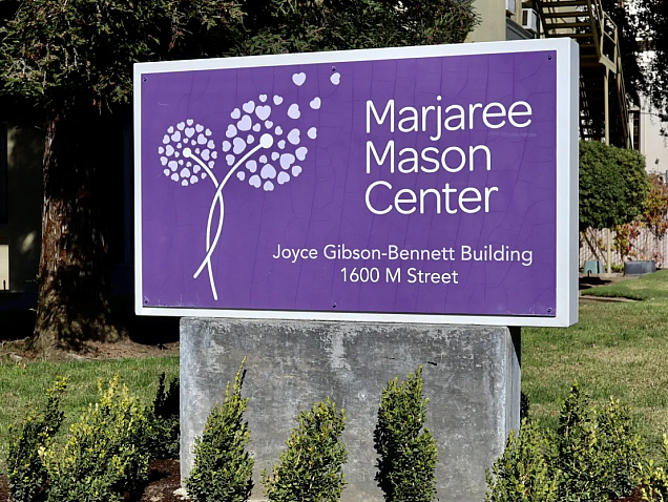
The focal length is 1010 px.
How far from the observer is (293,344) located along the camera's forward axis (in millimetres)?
5584

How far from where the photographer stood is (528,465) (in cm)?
478

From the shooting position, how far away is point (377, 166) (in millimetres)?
5429

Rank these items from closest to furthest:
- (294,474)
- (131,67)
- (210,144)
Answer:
(294,474) → (210,144) → (131,67)

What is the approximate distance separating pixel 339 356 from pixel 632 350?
25.5ft

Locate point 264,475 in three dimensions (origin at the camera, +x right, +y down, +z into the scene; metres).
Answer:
(-0.38, 1.21, 5.41)

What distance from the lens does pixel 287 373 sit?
5593 mm

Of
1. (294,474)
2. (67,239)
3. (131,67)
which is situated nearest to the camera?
(294,474)

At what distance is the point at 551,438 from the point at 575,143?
164cm

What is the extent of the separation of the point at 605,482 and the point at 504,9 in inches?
663

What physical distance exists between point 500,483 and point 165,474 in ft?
8.23

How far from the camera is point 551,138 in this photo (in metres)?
5.11

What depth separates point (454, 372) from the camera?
17.3 feet

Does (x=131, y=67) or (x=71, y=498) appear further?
(x=131, y=67)

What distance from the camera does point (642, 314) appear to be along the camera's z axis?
52.4 feet

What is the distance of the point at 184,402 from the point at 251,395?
419mm

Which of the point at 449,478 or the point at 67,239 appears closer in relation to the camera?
the point at 449,478

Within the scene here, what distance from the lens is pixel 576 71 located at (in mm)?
5264

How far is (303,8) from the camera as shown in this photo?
10.9 m

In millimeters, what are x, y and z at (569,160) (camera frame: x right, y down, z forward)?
(1197, -461, 5126)

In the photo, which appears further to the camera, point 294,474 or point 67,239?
point 67,239

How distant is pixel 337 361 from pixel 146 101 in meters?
1.92

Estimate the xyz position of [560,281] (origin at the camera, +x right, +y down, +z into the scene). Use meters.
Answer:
(1.14, 0.16, 5.07)
